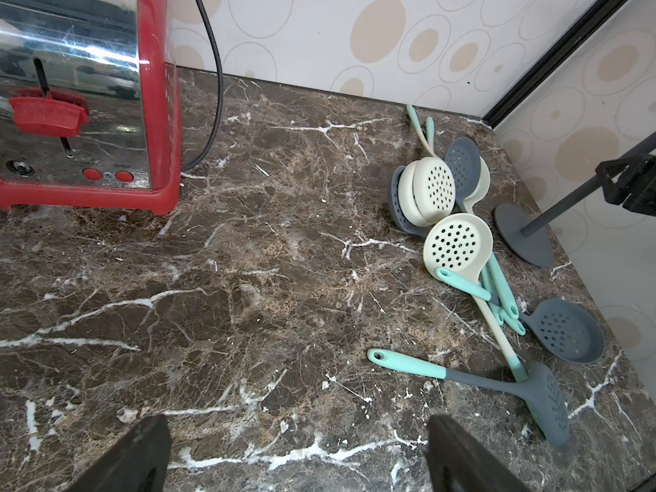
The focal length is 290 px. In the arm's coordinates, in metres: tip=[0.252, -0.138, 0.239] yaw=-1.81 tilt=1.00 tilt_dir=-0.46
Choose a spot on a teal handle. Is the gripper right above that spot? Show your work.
Teal handle: pixel (391, 360)
Going straight down, the gripper lands at: (223, 430)
Offset right in the picture ≈ 0.197 m
Offset up in the picture ≈ 0.072 m
Picture right, in the arm's axes = (cos(yaw), sin(yaw)) = (cos(-1.81), sin(-1.81)) = (-0.237, -0.972)
Picture up, in the arm's axes = (-sin(yaw), cos(yaw)) = (0.972, -0.237)
Move = offset right × picture right + offset up × picture up = 0.197 × (-0.237, -0.972) + 0.072 × (0.972, -0.237) = (0.023, -0.209) m
Target = tip + move = (0.252, -0.138) + (0.023, -0.209) = (0.275, -0.347) m
Length of the move = √(0.023² + (-0.209)²) = 0.210 m
Lined up (within 0.02 m)? 0.210 ≥ 0.02, so no
